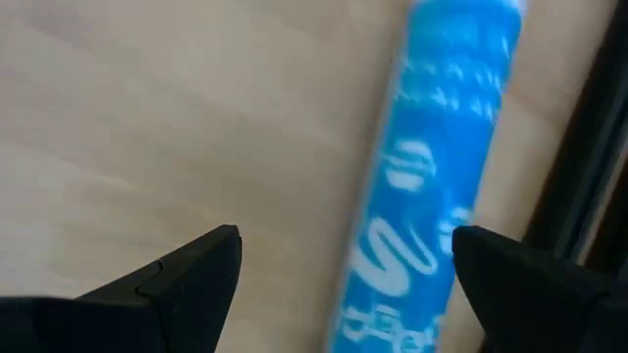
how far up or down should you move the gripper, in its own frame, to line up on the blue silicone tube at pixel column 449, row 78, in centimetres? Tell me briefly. It's 4.8cm up in the gripper's frame.
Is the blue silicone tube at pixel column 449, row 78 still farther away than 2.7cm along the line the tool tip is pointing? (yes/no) Yes.
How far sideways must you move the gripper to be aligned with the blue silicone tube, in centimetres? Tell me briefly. About 5.0cm right.
